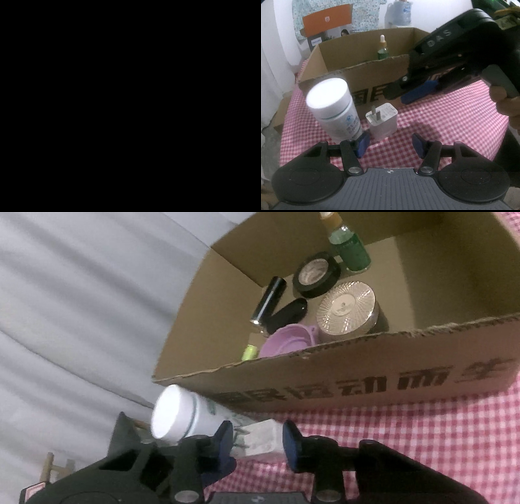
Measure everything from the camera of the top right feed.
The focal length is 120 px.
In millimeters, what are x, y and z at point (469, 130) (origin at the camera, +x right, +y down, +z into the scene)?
(150, 45, 197)

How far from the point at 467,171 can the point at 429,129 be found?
151mm

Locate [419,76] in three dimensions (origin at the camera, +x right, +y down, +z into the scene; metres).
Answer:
(0.025, -0.028, 0.106)

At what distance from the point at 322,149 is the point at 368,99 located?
12.0 centimetres

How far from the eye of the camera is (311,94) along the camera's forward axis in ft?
0.376

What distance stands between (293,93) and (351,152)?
1.119 ft

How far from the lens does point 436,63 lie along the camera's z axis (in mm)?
89

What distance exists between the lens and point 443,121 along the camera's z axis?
0.699 feet

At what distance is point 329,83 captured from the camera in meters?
0.126

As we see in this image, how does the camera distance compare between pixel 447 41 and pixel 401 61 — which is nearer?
pixel 447 41

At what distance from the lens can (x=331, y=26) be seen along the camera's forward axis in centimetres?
78.2

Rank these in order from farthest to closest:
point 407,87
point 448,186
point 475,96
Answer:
point 475,96 > point 407,87 > point 448,186

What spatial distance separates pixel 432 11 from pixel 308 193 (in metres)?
2.358

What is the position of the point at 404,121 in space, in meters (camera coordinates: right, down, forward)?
(0.023, 0.026, 0.217)

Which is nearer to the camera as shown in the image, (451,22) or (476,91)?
(451,22)

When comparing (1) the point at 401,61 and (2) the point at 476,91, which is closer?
(1) the point at 401,61

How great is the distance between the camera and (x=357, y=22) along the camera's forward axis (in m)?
1.347

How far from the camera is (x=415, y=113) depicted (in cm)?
22.9

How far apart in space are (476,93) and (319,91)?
1.133 feet

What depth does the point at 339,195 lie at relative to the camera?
41 mm

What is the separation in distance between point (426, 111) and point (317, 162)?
20.7 cm

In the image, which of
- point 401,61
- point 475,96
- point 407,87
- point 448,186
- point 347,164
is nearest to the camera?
point 448,186

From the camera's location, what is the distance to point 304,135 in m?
0.192
